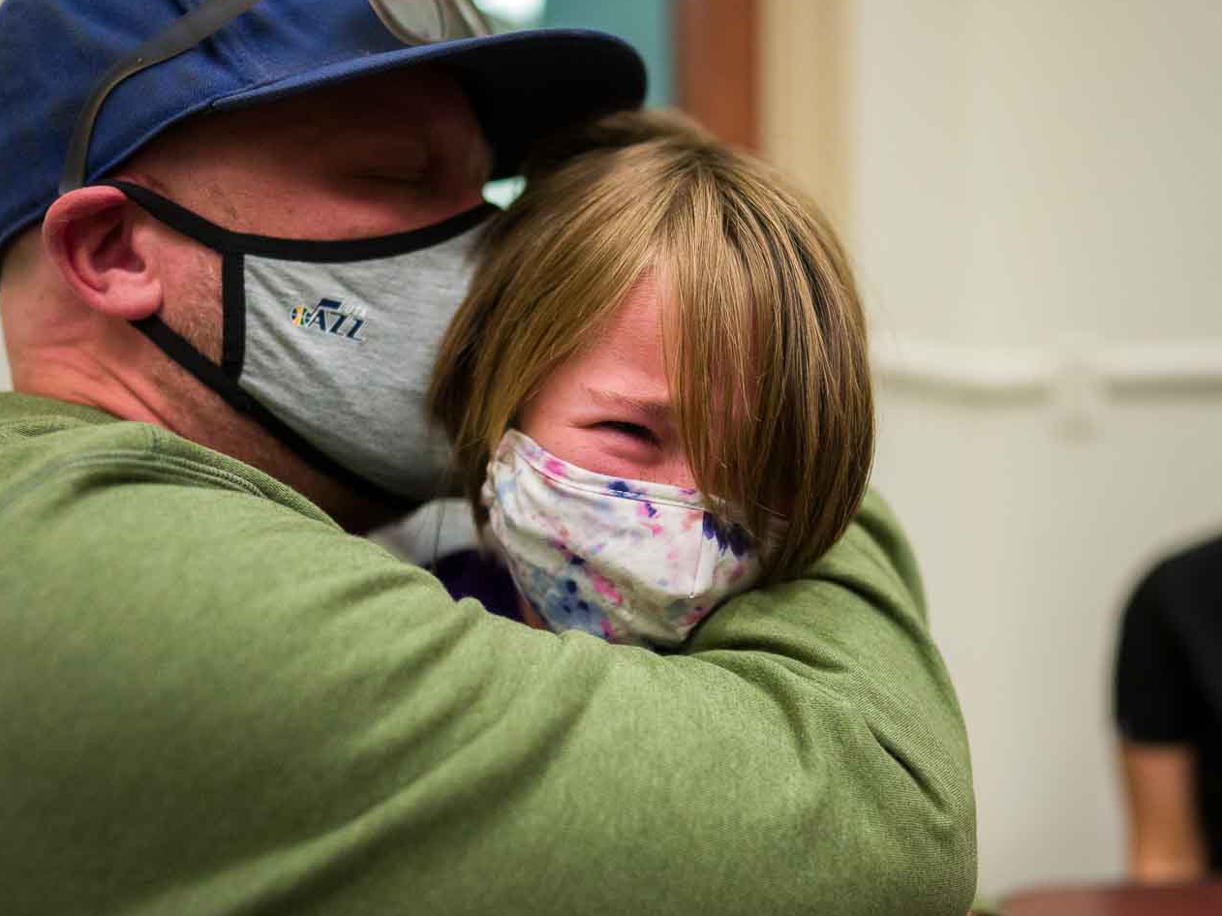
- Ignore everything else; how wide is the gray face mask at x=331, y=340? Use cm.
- 17.8 cm
